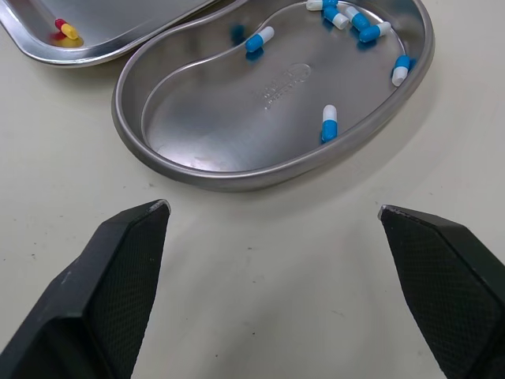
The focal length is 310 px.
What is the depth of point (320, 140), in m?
0.157
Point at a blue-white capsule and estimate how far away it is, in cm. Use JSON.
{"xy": [402, 65], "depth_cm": 16.7}
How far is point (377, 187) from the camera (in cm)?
14.5
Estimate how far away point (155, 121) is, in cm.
16.9
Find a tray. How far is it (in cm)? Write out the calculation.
Position in the image: (222, 118)
Endpoints: (128, 148), (428, 18)
Apparent size = √((428 - 128)² + (148 - 18)²) = 327 px
Actual size ≈ 16.5 cm
Distance from the camera = focal length × actual size / apparent size = 310 × 16.5 / 327 = 15.6 cm
